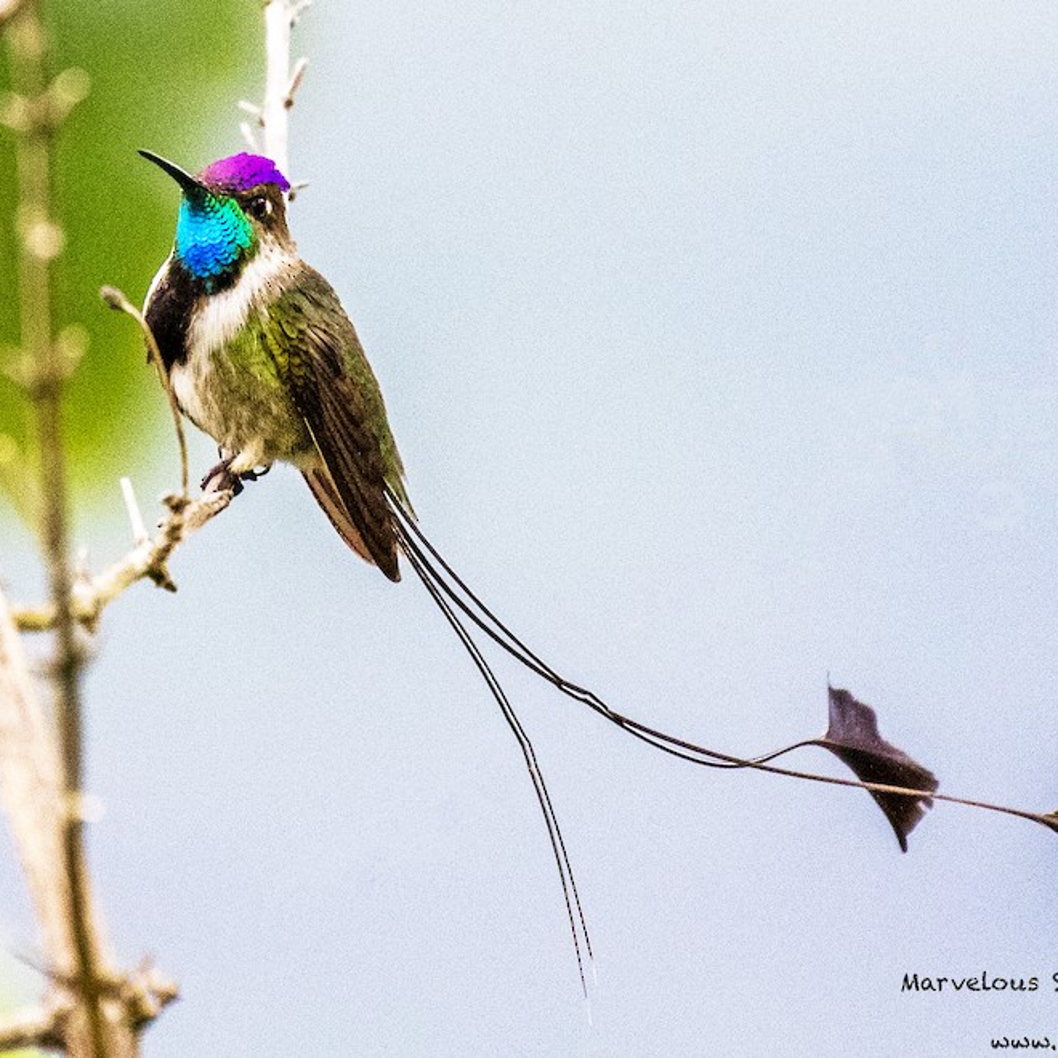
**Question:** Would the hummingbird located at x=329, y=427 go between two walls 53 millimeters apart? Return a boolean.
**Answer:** true

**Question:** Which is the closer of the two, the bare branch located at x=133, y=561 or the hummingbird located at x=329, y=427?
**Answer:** the bare branch

